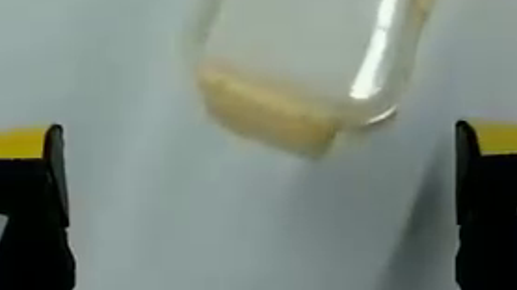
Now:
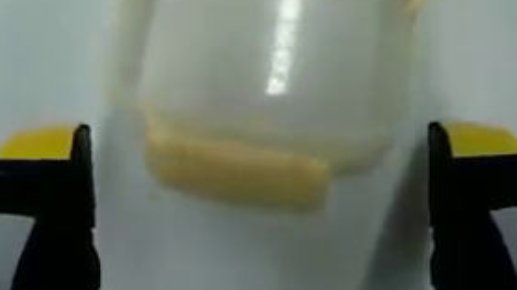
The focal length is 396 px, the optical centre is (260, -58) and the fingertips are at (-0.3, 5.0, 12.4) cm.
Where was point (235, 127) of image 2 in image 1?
[273, 79]
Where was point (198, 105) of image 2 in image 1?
[251, 58]
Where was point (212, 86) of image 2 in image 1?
[266, 47]
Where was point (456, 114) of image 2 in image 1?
[485, 115]
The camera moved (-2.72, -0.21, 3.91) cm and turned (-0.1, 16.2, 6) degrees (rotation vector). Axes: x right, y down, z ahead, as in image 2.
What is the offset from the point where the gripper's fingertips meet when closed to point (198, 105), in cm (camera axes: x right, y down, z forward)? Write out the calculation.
Match in image 1: (251, 58)
Lens distortion: too large to triangulate
Depth by eye ≈ 13.9 cm
Right of the camera ≈ -2.4 cm
Down from the camera ≈ 6.1 cm
Offset = (right, down, depth) − fingertips = (-2.4, 6.1, 13.9) − (-0.3, 5.0, 12.4) = (-2.1, 1.1, 1.5) cm
Between the fingers? maybe
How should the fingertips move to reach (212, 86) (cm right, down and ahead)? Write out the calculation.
Match in image 1: (266, 47)
Lens distortion: small
With the camera's turn undone = (266, 47) rotated by (0.1, -16.2, -6) degrees = (163, 54)
Parallax in x = 163 − 212 = -49 px
Pixels from centre = 163 − 260 = -97 px
Depth = (focal length × move right − pixels from centre × move ahead) / parallax = (396 × (-2.72) − (-97) × 3.91) / (-49) = (-1077.12 − (-379.27)) / (-49) = -697.85 / (-49) = 14.2 cm
Right of the camera ≈ -1.8 cm
Down from the camera ≈ 5.5 cm
Offset = (right, down, depth) − fingertips = (-1.8, 5.5, 14.2) − (-0.3, 5.0, 12.4) = (-1.5, 0.5, 1.8) cm
Between the fingers? no
